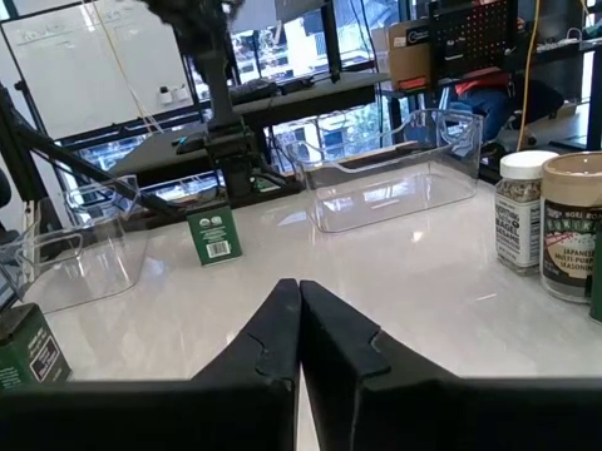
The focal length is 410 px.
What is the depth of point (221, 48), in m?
0.610
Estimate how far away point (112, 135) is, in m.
3.546
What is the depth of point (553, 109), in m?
2.554
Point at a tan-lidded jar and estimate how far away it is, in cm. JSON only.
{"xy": [588, 177], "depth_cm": 28.5}
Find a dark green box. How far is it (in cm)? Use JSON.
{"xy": [20, 352], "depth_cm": 32.0}
